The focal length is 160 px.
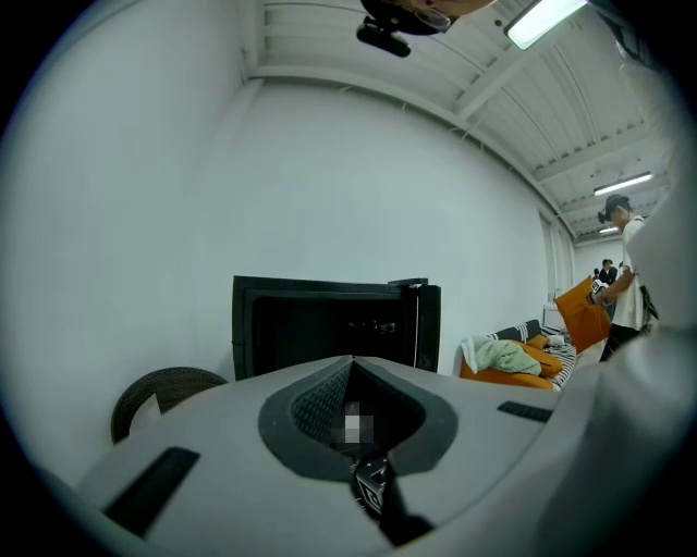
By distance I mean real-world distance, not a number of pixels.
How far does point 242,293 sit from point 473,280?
4.638 ft

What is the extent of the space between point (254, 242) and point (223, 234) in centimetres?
17.8

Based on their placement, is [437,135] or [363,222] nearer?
[363,222]

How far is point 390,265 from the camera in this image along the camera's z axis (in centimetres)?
92.7

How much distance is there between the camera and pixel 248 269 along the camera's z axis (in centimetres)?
74.2

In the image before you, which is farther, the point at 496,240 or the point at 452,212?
the point at 496,240

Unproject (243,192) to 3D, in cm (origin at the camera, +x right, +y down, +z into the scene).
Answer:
(-58.5, -46.1, 74.6)

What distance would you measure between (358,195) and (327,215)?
235 millimetres

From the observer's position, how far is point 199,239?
2.219ft

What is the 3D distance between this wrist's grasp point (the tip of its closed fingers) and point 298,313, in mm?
501

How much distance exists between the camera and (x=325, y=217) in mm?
849

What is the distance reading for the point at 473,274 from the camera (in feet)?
3.622

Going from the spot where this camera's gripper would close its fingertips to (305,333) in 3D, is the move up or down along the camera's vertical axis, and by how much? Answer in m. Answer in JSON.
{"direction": "down", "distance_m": 0.153}

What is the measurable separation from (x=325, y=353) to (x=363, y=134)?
4.441ft

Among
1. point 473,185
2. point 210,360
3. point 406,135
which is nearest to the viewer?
point 210,360

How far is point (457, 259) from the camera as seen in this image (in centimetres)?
106.7

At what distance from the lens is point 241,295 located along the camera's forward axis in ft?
0.772

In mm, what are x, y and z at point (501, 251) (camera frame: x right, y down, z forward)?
(1432, -234, 1236)

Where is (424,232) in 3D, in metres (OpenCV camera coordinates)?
(0.477, -0.288, 1.001)

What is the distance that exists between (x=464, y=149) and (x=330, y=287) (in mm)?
1995

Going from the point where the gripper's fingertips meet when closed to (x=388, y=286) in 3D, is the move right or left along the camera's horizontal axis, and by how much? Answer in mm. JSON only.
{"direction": "right", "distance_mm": 72}

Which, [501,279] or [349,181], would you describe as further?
[501,279]

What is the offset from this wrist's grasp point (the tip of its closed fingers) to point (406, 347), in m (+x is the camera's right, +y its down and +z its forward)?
(0.121, 0.112, 0.242)

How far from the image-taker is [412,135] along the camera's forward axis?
41.57 inches

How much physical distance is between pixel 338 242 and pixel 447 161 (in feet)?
4.046

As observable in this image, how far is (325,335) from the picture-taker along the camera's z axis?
0.579m

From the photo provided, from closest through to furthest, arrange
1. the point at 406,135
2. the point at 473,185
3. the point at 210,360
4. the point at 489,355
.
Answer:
the point at 210,360 → the point at 489,355 → the point at 406,135 → the point at 473,185
